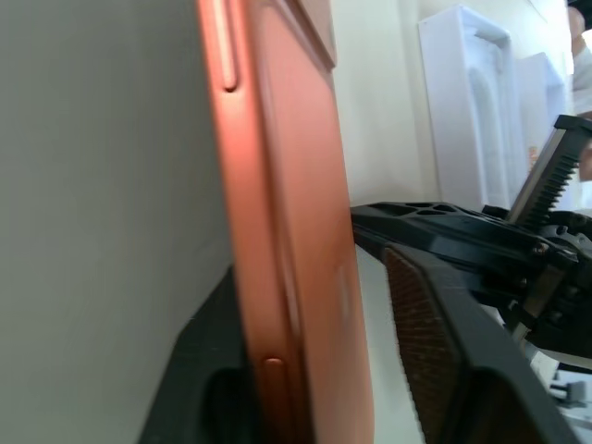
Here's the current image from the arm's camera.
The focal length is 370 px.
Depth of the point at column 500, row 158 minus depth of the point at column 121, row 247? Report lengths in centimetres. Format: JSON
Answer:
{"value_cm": 16.1}
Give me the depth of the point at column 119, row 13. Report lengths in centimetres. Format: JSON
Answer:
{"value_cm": 7.6}
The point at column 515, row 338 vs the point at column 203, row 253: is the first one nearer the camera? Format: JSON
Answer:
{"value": false}
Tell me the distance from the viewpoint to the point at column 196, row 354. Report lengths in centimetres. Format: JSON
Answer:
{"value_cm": 6.3}
